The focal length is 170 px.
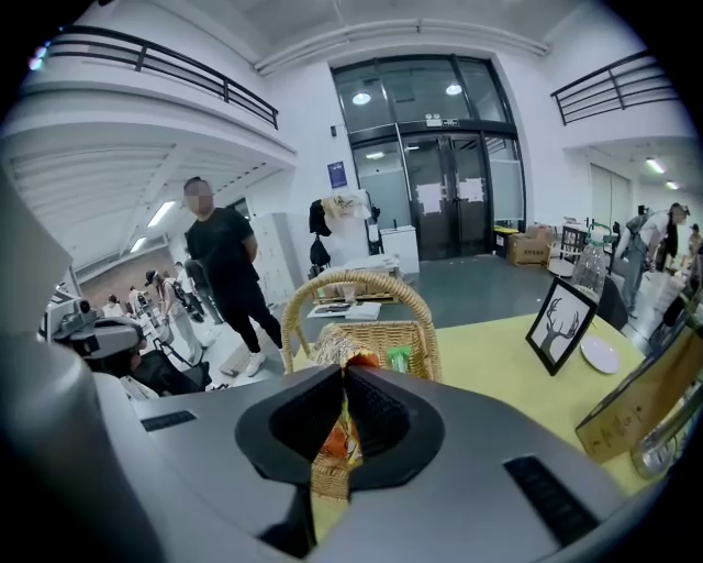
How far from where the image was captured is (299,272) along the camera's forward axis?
11.219 feet

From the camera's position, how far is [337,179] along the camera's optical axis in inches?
102.83

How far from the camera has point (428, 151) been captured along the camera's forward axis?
2.363m

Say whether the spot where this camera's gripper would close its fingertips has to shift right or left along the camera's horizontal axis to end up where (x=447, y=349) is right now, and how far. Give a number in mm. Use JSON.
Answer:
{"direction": "right", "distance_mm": 287}

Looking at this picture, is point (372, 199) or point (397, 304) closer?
point (397, 304)

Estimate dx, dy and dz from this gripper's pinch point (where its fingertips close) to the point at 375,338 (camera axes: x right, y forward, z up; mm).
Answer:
(48, 148, -34)

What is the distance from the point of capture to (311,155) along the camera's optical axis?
2500 millimetres

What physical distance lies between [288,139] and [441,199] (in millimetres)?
3056

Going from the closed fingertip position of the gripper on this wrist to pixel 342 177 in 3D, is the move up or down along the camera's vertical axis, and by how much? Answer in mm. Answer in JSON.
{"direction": "up", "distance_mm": 1870}

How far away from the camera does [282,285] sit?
324.3 cm

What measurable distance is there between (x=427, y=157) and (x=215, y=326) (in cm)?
537.3

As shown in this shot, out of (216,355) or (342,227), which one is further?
(342,227)

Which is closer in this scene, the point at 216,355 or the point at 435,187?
the point at 216,355

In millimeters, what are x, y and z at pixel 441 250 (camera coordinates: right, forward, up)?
(1838, 3053, 659)

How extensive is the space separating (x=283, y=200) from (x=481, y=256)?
4.085 metres

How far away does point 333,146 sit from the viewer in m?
2.386

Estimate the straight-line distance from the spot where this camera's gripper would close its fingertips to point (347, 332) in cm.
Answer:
16.8

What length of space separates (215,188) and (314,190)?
233.4cm

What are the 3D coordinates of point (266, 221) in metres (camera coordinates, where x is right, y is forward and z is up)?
(-1.504, 2.743, 1.118)

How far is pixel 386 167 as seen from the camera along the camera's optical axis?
2.685m

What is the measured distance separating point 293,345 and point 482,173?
4.186 metres

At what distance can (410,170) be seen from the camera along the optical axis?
8.512ft

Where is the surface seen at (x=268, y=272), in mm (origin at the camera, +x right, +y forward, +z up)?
(-1632, 3174, 221)

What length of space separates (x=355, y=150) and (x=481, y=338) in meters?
3.477

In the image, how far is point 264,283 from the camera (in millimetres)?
3307
